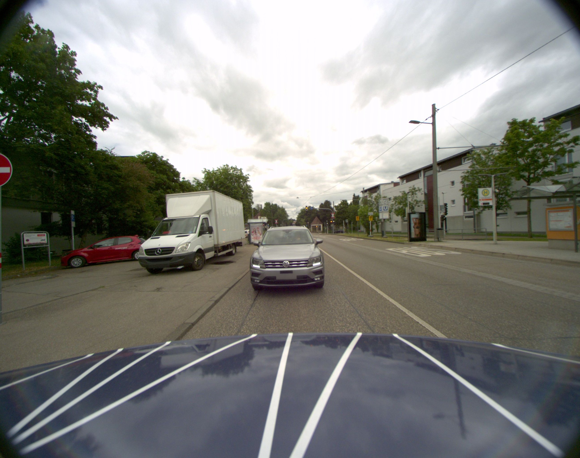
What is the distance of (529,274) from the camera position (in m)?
6.37

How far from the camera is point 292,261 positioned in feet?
15.0

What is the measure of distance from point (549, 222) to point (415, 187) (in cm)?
3010

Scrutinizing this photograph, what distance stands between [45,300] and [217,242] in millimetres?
5229

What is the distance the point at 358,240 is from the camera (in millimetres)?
24695

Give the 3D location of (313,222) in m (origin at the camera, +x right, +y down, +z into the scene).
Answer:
(8.73, -3.43, 78.69)

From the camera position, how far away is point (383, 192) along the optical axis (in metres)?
46.1

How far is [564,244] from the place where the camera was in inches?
332

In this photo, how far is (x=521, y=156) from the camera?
15.6 m

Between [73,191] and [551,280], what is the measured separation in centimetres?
2139

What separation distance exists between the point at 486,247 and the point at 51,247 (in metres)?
30.3

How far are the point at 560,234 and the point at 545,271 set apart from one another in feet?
12.7

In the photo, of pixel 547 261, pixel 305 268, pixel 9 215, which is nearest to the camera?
pixel 305 268

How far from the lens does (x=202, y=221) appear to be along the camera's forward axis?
8.67 meters

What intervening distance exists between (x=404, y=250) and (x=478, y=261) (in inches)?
182

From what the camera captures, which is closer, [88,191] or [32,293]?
[32,293]

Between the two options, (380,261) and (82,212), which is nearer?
(380,261)

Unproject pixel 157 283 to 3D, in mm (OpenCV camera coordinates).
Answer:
(-4350, 1684, 6612)

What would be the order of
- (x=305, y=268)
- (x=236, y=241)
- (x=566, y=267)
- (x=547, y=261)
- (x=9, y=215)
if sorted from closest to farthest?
1. (x=305, y=268)
2. (x=566, y=267)
3. (x=547, y=261)
4. (x=236, y=241)
5. (x=9, y=215)

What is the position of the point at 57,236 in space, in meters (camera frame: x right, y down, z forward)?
(-16.31, 0.39, 14.20)

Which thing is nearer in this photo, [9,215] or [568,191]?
[568,191]

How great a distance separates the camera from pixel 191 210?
870 centimetres

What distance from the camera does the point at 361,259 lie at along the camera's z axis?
10.3m
